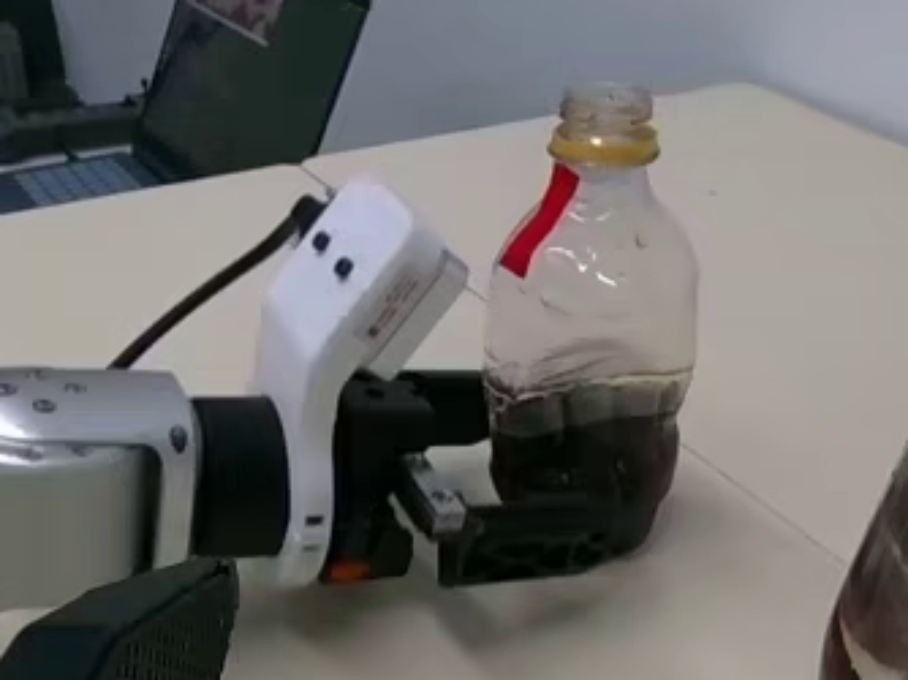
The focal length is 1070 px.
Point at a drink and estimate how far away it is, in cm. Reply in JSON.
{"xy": [604, 442], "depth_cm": 33.4}
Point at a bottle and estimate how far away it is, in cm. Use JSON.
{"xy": [594, 292], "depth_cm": 30.7}
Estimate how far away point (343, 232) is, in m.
0.28
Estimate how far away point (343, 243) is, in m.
0.28
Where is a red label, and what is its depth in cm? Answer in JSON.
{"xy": [564, 183], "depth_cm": 30.4}
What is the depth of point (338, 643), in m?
0.32
